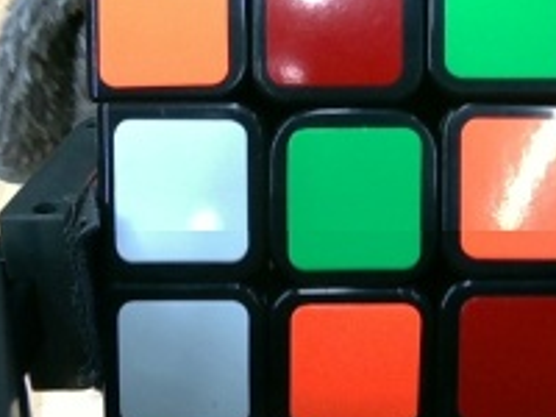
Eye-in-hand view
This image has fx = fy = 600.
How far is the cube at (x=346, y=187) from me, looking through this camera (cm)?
7.5 cm or so.

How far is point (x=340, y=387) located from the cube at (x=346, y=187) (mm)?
Around 26 mm, point to point.

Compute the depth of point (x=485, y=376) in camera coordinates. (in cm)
That's 7.7 cm.

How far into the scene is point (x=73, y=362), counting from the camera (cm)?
Looks like 7.9 cm.

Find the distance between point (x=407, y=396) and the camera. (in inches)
Roughly 3.1 in from the viewpoint.

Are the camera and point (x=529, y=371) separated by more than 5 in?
No

